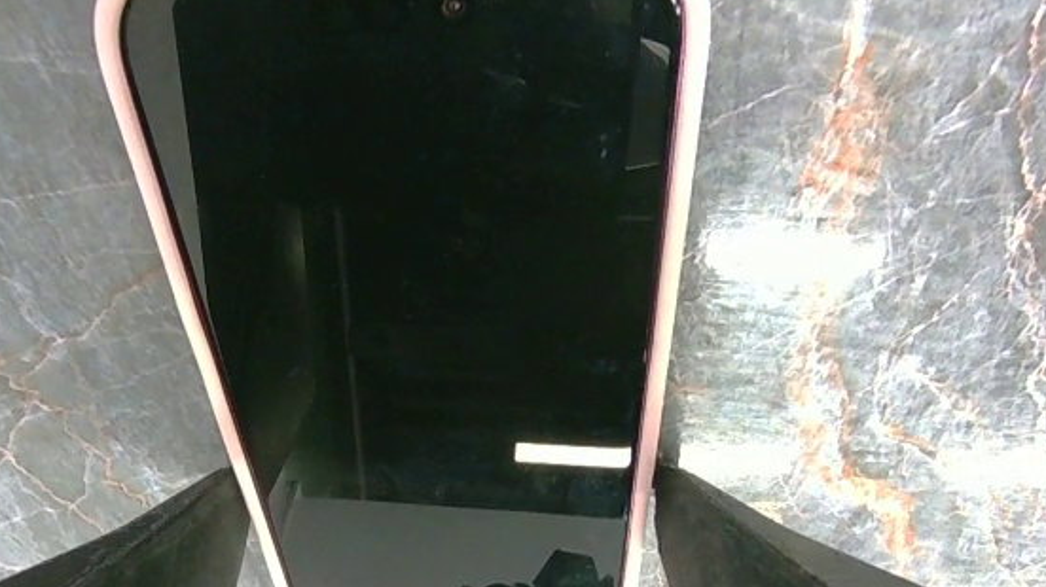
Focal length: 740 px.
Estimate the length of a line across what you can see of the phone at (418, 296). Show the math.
Actual size ~ 7.7 cm
Edge pixels: (175, 296), (675, 296)
Size in pixels = 675 - 175 = 500 px
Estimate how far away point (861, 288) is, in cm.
12.3
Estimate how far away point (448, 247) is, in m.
0.108
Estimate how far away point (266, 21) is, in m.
0.090
